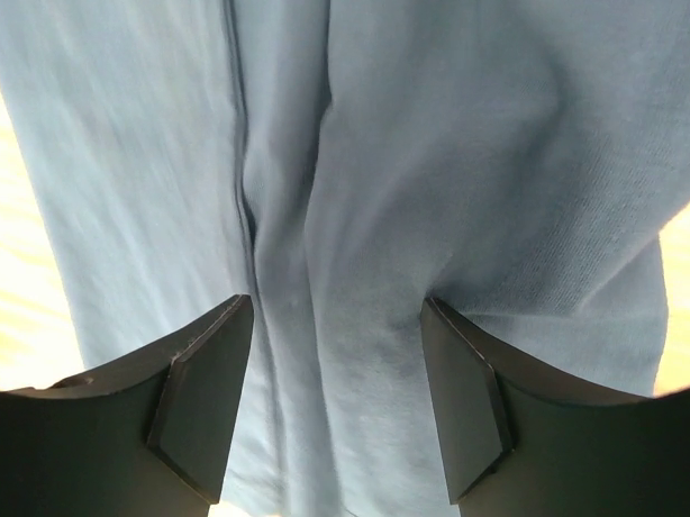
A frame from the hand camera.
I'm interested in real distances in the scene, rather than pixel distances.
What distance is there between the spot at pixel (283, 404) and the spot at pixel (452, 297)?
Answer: About 8.6 cm
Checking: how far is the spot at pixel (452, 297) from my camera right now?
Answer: About 13.6 cm
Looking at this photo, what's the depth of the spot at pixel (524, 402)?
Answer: About 6.7 cm
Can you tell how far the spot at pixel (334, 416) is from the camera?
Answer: About 17.2 cm
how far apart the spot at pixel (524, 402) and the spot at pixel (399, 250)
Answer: About 7.2 cm
